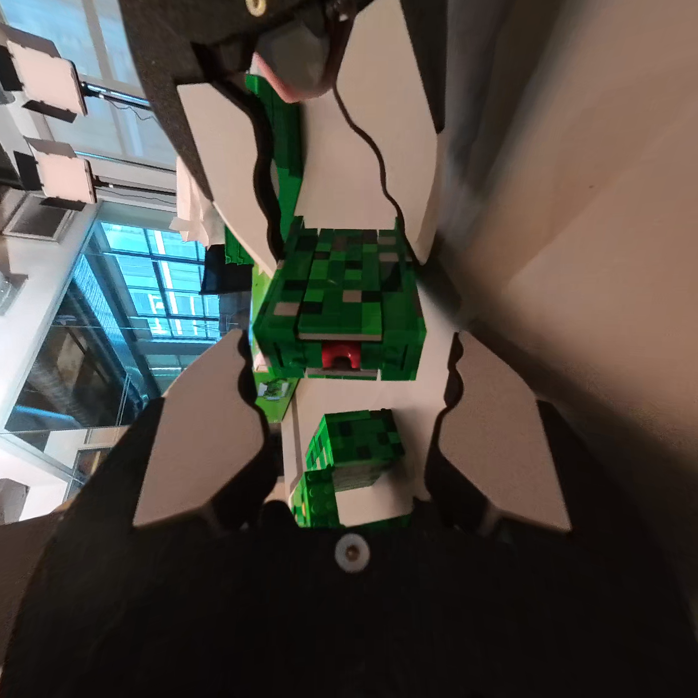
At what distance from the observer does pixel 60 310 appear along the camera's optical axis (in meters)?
3.67

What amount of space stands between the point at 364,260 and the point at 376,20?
78 mm

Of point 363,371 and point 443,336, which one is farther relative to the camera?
point 443,336

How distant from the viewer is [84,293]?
3.85m

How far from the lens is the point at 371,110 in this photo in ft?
0.34

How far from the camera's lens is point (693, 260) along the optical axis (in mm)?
70

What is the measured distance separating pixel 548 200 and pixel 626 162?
2.2cm

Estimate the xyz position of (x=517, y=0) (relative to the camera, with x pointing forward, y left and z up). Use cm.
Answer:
(11.7, -6.8, 13.9)

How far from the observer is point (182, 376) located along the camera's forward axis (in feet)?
0.31

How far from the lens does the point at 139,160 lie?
364.0 centimetres

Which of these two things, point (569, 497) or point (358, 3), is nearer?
point (569, 497)

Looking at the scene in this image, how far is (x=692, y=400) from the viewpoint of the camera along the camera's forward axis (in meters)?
0.07

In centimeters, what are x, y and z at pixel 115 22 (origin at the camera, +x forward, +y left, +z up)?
(273.0, 217.8, 304.2)

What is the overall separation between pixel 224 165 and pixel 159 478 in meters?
0.12

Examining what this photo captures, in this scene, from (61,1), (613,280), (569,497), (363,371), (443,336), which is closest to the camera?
(569,497)

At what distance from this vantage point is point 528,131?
4.41 inches

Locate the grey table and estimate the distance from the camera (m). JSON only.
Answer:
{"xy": [566, 264], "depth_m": 0.098}

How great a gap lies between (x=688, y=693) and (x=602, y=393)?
2.57 inches
